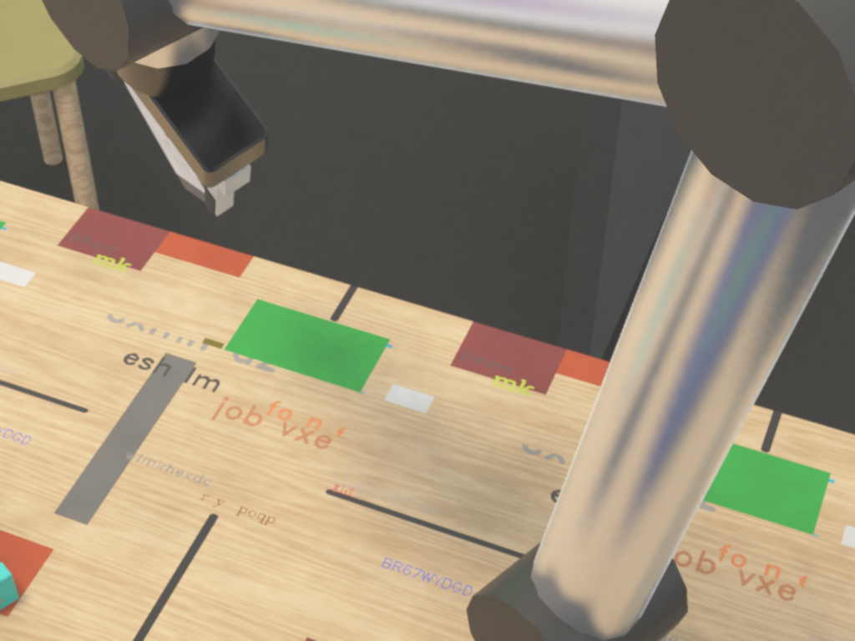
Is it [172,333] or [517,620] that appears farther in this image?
[172,333]

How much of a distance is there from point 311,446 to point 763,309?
22.39 inches

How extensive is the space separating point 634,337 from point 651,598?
255 millimetres

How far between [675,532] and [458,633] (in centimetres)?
29.1

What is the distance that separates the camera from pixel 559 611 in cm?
86.8

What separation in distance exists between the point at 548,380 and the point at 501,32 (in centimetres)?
61.0

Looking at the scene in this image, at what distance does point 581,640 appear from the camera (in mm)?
872

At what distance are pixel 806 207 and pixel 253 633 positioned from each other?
22.77 inches

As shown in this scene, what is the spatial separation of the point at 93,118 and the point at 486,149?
62.1 centimetres

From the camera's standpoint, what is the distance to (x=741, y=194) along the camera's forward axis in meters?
0.589

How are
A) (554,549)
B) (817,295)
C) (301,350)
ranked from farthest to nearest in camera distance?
(817,295)
(301,350)
(554,549)

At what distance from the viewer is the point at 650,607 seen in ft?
2.948

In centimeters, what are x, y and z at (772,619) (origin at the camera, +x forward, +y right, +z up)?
(105.6, 22.7, -19.7)

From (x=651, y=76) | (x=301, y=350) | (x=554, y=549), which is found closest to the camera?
(x=651, y=76)

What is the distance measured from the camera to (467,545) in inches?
43.08

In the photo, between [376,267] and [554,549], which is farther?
[376,267]

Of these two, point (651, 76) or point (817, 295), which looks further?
point (817, 295)

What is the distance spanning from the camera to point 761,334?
0.650 m

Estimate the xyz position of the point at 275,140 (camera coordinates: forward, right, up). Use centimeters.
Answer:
(249.4, -23.7, 28.0)

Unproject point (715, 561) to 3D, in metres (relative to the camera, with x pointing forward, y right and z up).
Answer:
(1.088, 0.196, -0.163)

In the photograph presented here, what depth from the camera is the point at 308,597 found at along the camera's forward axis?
1064 mm

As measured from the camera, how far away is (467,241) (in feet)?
7.688

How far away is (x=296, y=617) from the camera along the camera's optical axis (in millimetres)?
1053
